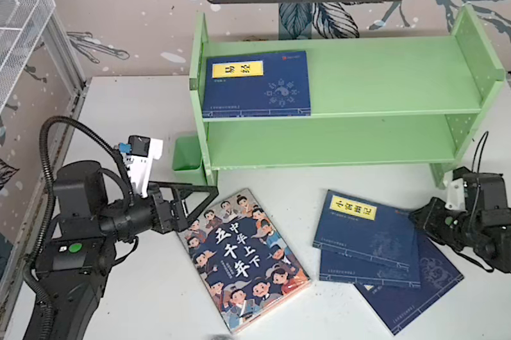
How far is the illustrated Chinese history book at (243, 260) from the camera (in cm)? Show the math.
Endpoints: (202, 282), (284, 237)
Actual span: about 17.6 cm
Apparent span = sqrt((284 - 202)^2 + (282 - 237)^2) = 94 px
Focal length: about 470 px
Depth = focal length * actual span / apparent span = 470 * 17.6 / 94 = 88.0 cm
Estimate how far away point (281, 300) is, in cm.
84.8
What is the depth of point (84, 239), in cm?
59.8
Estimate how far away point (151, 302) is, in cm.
85.6
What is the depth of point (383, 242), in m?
0.904
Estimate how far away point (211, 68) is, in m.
0.845
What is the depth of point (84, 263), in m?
0.559
